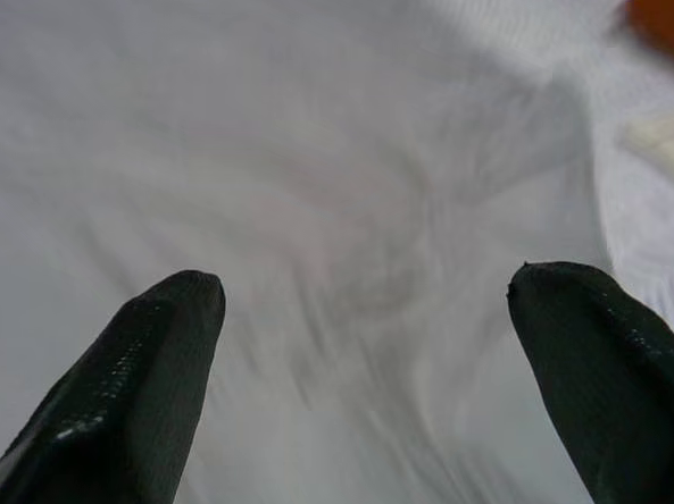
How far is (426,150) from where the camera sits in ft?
1.395

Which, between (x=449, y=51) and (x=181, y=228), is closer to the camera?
(x=181, y=228)

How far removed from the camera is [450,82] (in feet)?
1.651

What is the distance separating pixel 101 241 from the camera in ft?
1.126

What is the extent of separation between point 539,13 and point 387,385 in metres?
0.655

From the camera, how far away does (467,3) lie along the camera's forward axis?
0.672 m

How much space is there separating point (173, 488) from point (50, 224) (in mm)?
342

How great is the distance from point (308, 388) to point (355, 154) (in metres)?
0.241

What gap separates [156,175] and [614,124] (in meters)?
0.482

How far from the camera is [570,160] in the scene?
377mm

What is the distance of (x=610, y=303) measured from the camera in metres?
0.073

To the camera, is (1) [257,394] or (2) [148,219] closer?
(1) [257,394]

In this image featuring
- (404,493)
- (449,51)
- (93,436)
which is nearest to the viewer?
(93,436)

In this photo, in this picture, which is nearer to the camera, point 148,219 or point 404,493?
point 404,493

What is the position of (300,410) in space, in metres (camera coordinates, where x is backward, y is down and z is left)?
(-0.247, 0.085, 0.020)

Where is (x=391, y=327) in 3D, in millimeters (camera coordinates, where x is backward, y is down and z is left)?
(-270, 44, -32)

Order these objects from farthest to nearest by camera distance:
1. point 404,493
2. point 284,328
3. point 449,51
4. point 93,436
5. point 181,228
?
1. point 449,51
2. point 181,228
3. point 284,328
4. point 404,493
5. point 93,436

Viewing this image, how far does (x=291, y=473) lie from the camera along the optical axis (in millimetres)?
233

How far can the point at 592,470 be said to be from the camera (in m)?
0.074

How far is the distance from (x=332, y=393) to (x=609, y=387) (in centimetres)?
18.3

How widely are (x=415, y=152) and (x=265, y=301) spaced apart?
0.677 feet

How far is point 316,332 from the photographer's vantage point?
0.266 m

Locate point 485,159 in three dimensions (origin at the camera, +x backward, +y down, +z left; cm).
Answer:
(-37.8, -7.7, -12.3)
